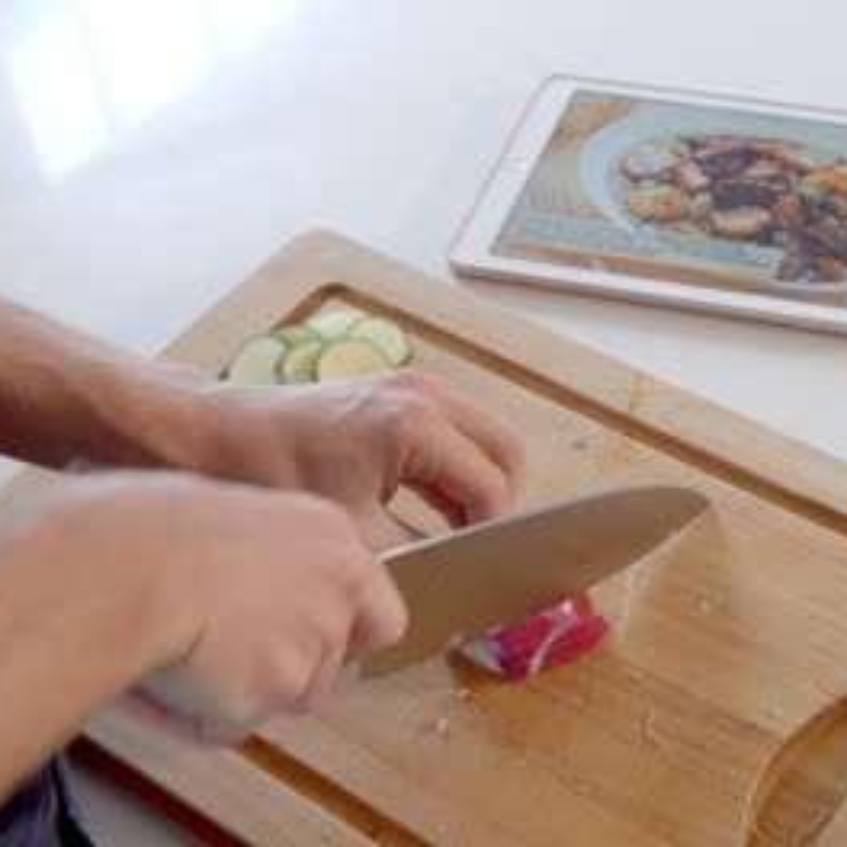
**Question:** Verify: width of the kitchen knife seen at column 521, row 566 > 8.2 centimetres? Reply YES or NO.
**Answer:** NO

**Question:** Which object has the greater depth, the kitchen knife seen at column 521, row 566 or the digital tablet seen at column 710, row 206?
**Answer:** the digital tablet

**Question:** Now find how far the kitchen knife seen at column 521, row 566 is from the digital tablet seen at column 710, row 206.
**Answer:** approximately 304 millimetres

